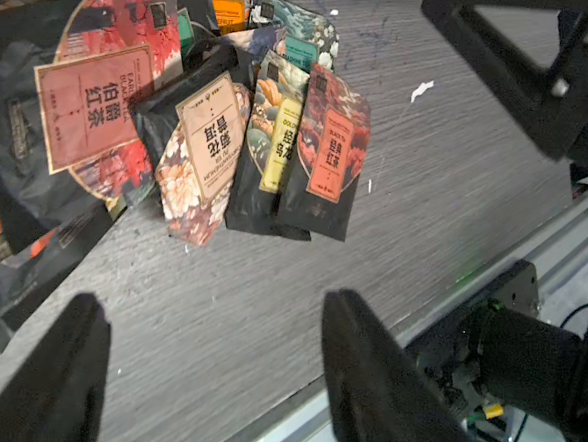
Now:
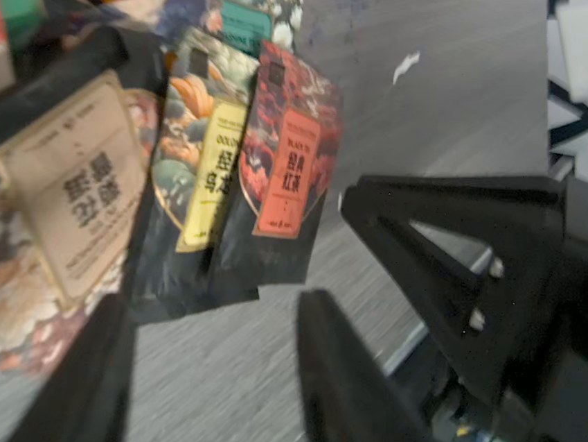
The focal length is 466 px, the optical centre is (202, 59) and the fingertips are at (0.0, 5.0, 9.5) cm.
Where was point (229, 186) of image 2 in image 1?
[290, 154]
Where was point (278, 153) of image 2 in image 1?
[323, 138]
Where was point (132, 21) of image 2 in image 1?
[237, 44]
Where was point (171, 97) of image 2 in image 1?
[257, 91]
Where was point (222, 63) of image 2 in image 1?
[286, 74]
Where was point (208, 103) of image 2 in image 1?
[278, 97]
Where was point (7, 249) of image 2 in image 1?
[179, 159]
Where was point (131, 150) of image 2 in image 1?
[236, 118]
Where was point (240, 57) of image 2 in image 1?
[298, 71]
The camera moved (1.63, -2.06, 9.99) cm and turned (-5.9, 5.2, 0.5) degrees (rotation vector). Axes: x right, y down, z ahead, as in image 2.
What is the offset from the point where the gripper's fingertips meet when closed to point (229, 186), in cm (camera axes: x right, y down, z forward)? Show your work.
Match in image 1: (290, 154)
Lens distortion: small
With the camera's turn undone = (290, 154) rotated by (5.9, -5.2, -0.5) degrees = (246, 103)
Disparity in y = 103 - 186 = -83 px
Pixels from centre = 103 - 59 = 44 px
Depth = (focal length × move down - pixels from centre × move ahead) / disparity = (466 × (-2.06) - 44 × 9.99) / (-83) = (-959.96 - 439.56) / (-83) = -1399.52 / (-83) = 16.9 cm
Right of the camera ≈ 1.0 cm
Down from the camera ≈ 4.3 cm
Offset = (right, down, depth) - fingertips = (1.0, 4.3, 16.9) - (0.0, 5.0, 9.5) = (1.0, -0.7, 7.4) cm
Would the fingertips close on that exact spot? no
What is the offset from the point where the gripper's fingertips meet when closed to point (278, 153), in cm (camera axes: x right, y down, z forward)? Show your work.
Match in image 1: (323, 138)
Lens distortion: small
With the camera's turn undone = (323, 138) rotated by (5.9, -5.2, -0.5) degrees = (278, 87)
Disparity in y = 87 - 153 = -66 px
Pixels from centre = 87 - 59 = 28 px
Depth = (focal length × move down - pixels from centre × move ahead) / disparity = (466 × (-2.06) - 28 × 9.99) / (-66) = (-959.96 - 279.72) / (-66) = -1239.68 / (-66) = 18.8 cm
Right of the camera ≈ 3.1 cm
Down from the camera ≈ 3.6 cm
Offset = (right, down, depth) - fingertips = (3.1, 3.6, 18.8) - (0.0, 5.0, 9.5) = (3.1, -1.4, 9.3) cm
Would the fingertips close on that exact spot? no
